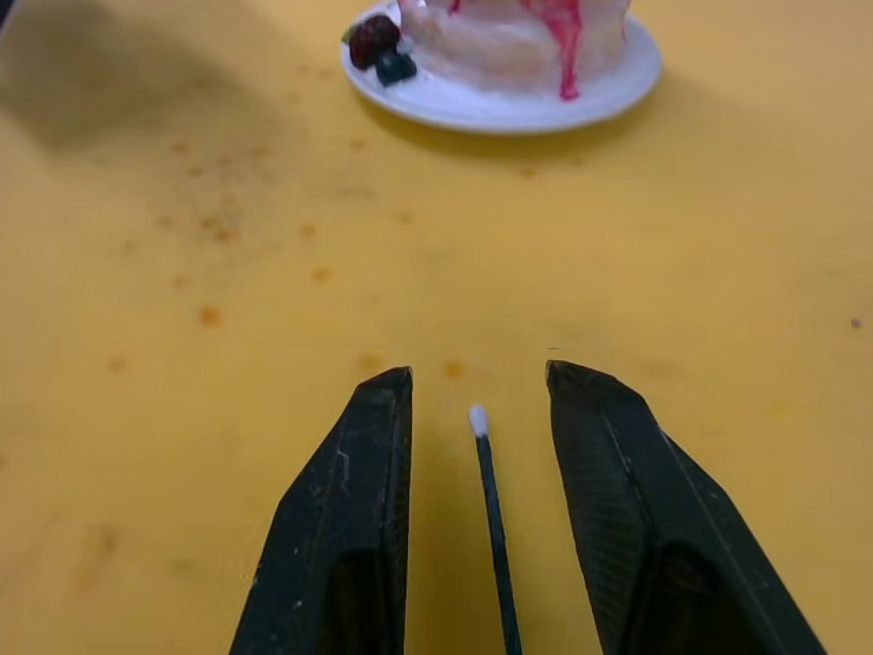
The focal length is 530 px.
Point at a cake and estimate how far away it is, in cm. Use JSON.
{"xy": [525, 47], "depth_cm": 17.7}
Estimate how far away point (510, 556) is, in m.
0.106
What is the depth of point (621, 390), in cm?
8.2
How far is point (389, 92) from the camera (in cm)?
19.8
